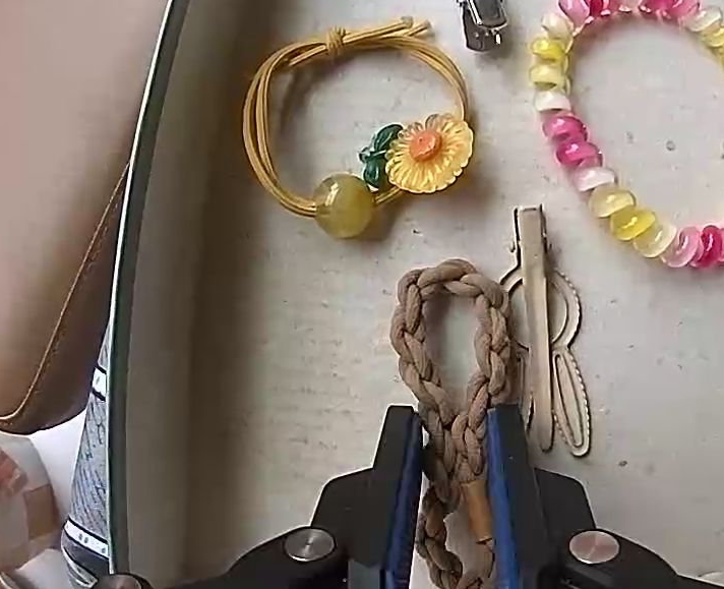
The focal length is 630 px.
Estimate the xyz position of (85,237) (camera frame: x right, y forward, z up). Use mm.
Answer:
(-137, 289, 26)

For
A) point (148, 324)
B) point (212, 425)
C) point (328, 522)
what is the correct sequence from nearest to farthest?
1. point (328, 522)
2. point (148, 324)
3. point (212, 425)

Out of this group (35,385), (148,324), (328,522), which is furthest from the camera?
(35,385)

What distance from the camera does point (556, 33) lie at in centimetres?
13.1

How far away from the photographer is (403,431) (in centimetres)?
11.3

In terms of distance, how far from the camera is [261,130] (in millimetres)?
131

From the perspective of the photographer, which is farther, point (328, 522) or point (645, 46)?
point (645, 46)

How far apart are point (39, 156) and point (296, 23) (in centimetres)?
21.0

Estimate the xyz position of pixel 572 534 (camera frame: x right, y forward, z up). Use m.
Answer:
(0.029, 0.082, -0.035)

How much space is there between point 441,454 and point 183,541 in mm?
64

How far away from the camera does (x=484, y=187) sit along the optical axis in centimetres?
13.7

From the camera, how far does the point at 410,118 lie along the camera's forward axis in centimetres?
14.1

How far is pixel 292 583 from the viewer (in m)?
0.077

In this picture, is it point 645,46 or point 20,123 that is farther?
point 20,123

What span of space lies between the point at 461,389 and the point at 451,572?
0.133ft

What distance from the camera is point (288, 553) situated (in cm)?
8.3

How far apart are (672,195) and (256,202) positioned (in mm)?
97

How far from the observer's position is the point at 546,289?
13.4 cm

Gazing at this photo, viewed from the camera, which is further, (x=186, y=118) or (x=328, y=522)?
(x=186, y=118)

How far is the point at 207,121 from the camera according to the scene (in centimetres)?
13.6

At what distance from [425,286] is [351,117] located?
0.144 ft

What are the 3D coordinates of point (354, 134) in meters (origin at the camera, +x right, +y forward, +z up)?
(-0.002, 0.143, 0.037)

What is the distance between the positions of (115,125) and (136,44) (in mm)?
44
